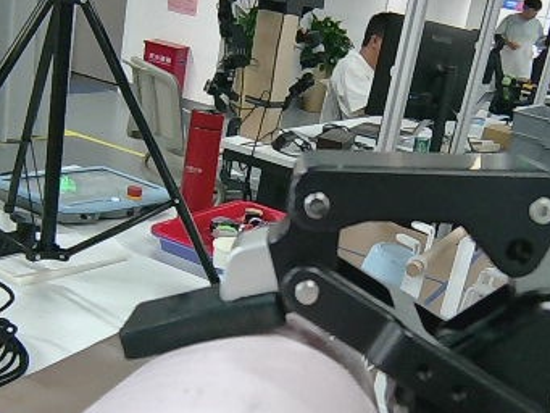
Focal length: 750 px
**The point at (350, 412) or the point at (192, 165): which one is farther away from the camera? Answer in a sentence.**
Comparing the point at (350, 412) with the point at (192, 165), the object at greater depth is the point at (192, 165).

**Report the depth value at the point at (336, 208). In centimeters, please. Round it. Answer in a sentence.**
The estimated depth of the point at (336, 208) from the camera is 17cm.

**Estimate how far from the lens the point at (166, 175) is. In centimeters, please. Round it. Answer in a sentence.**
In this image, the depth of the point at (166, 175) is roughly 105cm.

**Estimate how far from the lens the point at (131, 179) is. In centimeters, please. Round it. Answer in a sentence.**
The distance between the lens and the point at (131, 179) is 160cm.

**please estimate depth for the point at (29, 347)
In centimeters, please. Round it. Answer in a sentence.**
The z-distance from the camera to the point at (29, 347) is 93cm.

